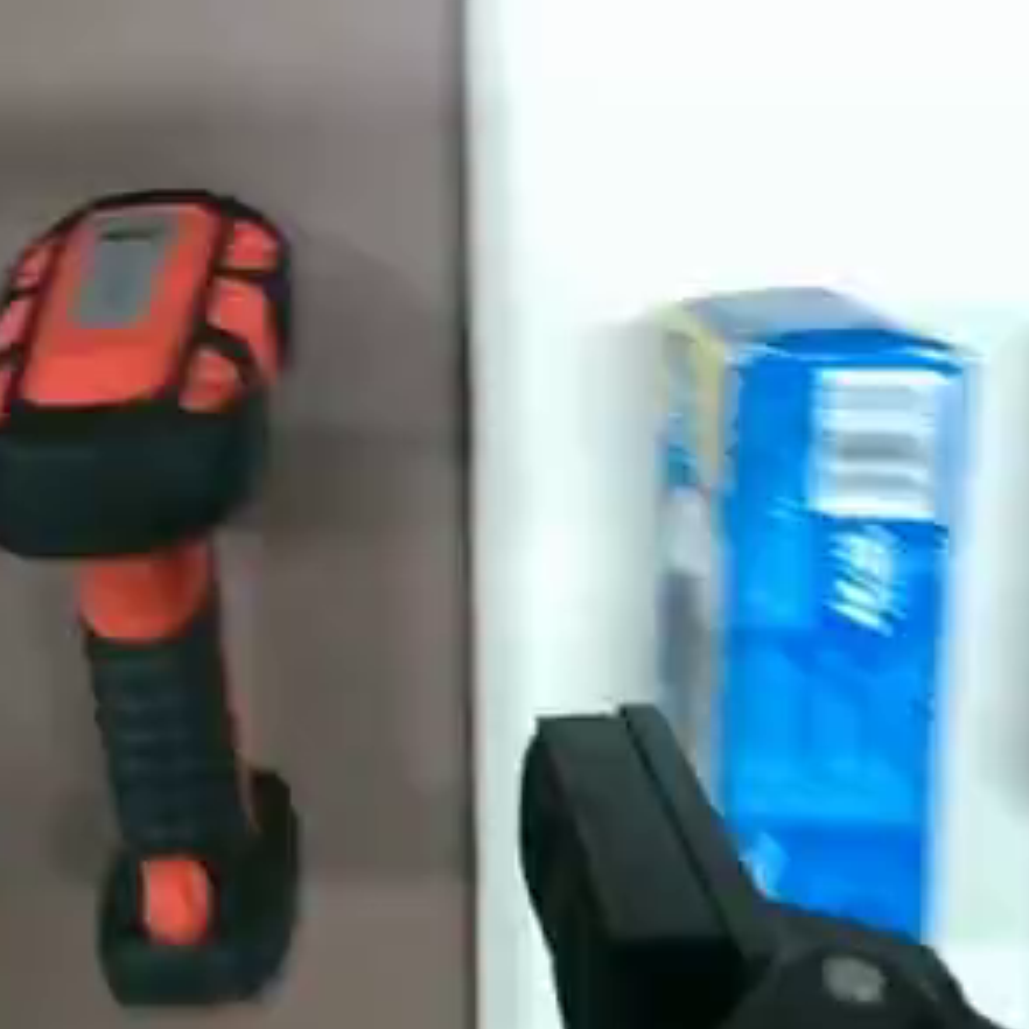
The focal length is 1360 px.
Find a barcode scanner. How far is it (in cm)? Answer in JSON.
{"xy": [134, 351], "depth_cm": 30.0}
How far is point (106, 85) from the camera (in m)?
0.358
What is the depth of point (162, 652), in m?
0.307
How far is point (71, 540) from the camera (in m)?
0.284
